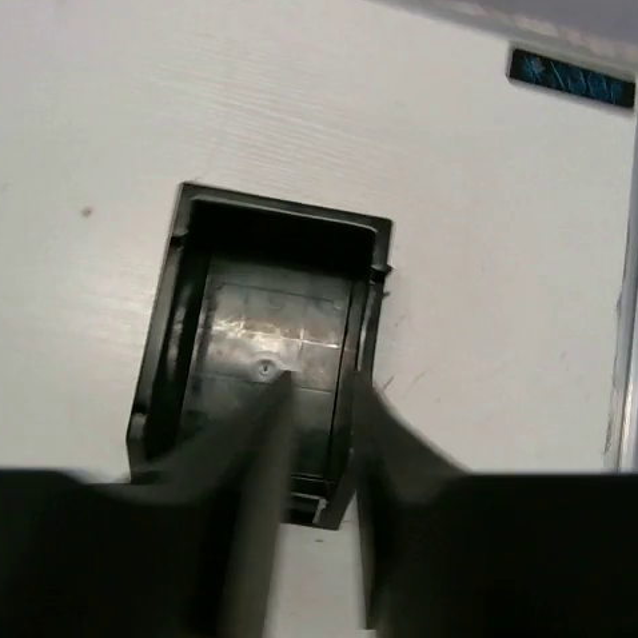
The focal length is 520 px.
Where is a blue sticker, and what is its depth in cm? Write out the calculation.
Location: (571, 78)
Endpoints: (509, 62), (634, 98)
Apparent span = √((634 − 509)² + (98 − 62)²) = 130 px
Actual span ≈ 11.1 cm
Distance from the camera = focal length × actual span ÷ apparent span = 520 × 11.1 ÷ 130 = 44.4 cm
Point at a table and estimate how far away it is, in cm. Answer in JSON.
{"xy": [52, 131], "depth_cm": 36.1}
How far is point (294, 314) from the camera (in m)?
0.35
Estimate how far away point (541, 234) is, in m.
0.40
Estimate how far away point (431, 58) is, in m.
0.41
